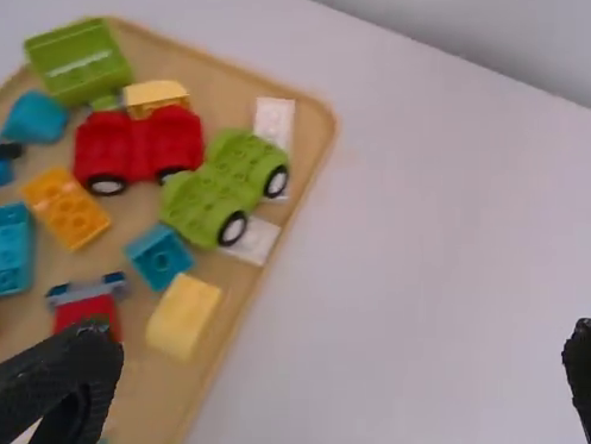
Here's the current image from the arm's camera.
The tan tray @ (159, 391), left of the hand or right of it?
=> left
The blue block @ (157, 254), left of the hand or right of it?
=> left
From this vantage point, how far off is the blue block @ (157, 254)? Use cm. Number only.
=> 31.1
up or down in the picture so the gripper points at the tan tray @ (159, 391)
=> down
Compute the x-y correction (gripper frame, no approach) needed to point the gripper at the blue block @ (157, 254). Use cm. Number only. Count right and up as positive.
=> (-12.2, -11.2)
